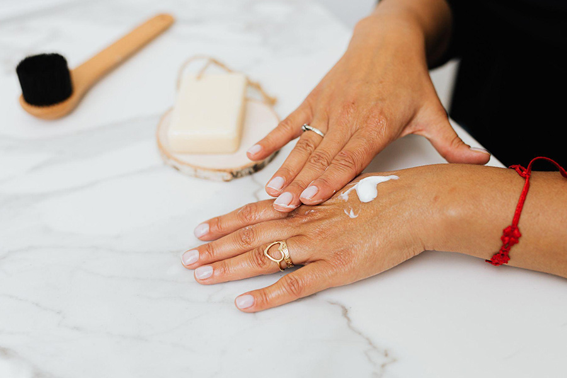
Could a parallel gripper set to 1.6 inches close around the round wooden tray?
no
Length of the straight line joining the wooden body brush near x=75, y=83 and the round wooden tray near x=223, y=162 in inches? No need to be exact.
about 6 inches
